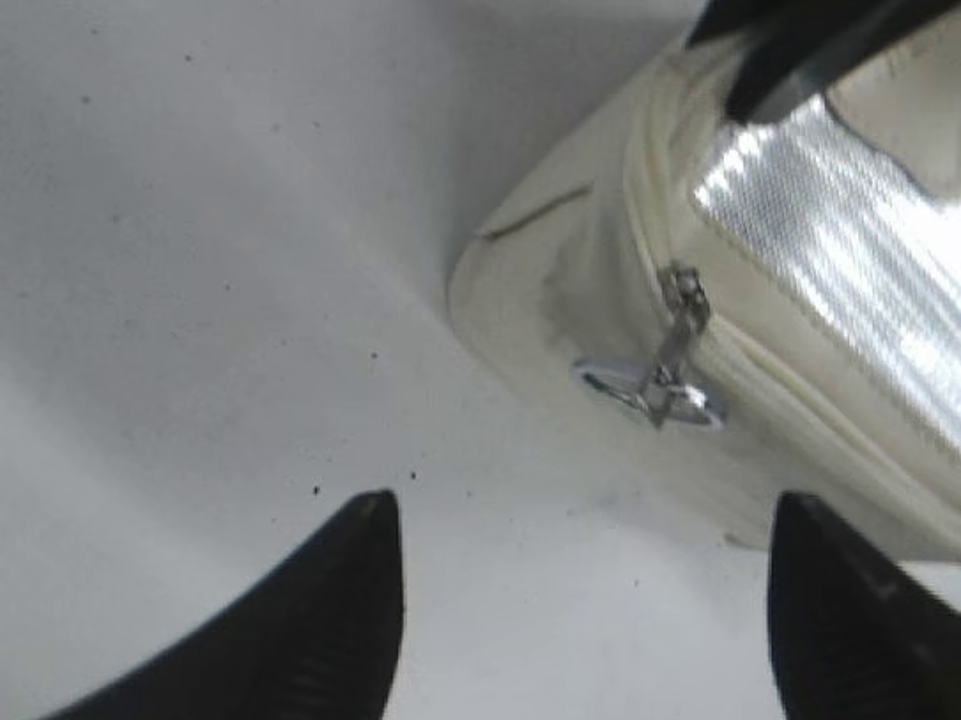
Along the direction of approach, how far does the bag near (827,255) lie ahead of the tips in mm?
Answer:
66mm
How much should the claw move across and up or down to aim at the bag in mm?
Answer:
48mm right / 26mm up
